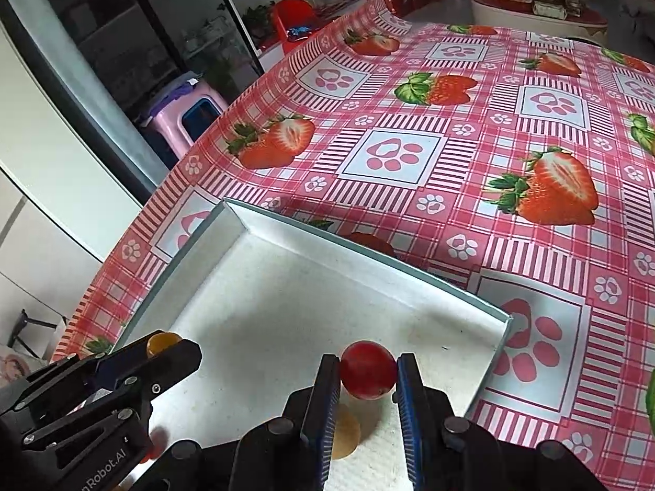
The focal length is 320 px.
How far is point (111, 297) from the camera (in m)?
0.205
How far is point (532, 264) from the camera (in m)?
0.170
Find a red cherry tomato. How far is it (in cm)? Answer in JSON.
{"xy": [368, 370], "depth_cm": 11.6}
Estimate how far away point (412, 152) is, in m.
0.243
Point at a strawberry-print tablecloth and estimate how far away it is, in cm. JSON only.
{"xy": [479, 136], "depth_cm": 23.5}
